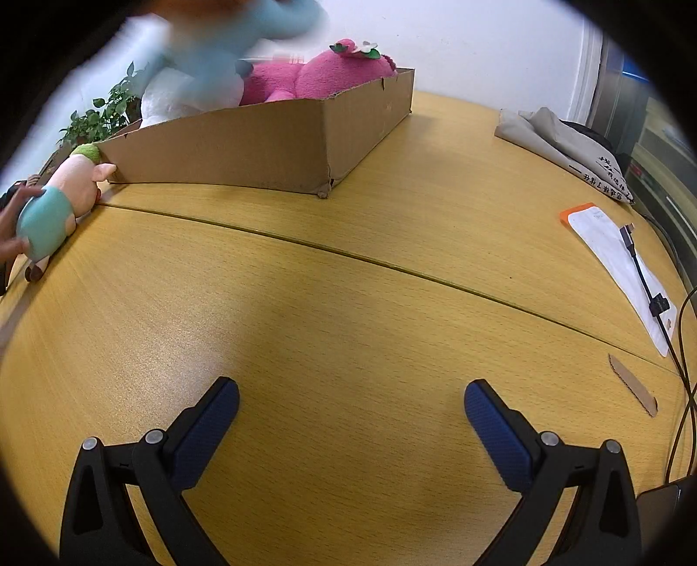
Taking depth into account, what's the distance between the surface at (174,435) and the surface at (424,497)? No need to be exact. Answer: 10 centimetres
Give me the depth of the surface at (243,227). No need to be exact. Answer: 19 centimetres
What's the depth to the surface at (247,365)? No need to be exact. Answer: 13 centimetres
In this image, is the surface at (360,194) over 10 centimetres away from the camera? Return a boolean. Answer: True
